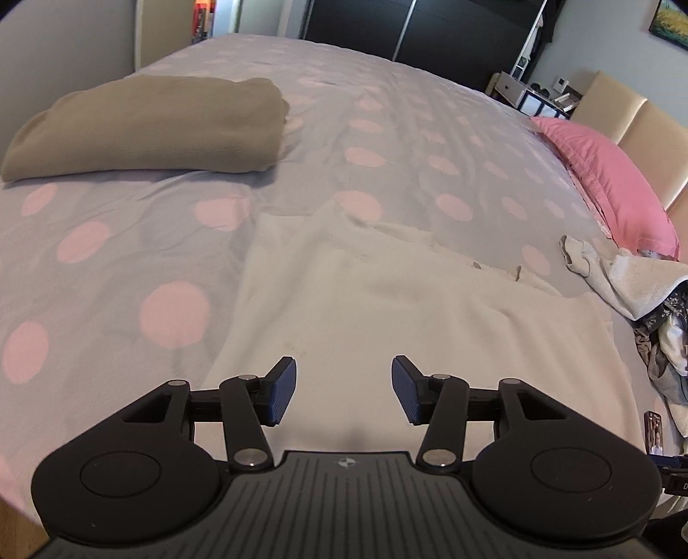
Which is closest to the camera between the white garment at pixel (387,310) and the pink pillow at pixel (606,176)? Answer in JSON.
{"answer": "white garment"}
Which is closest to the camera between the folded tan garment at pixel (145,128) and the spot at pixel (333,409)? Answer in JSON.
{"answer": "spot at pixel (333,409)"}
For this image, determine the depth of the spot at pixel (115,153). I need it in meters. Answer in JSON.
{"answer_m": 0.336}
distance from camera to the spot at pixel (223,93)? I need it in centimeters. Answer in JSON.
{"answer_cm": 43.5}
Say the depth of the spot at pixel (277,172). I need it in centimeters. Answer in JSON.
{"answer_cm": 44.1}
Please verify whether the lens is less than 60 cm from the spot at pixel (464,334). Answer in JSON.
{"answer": true}
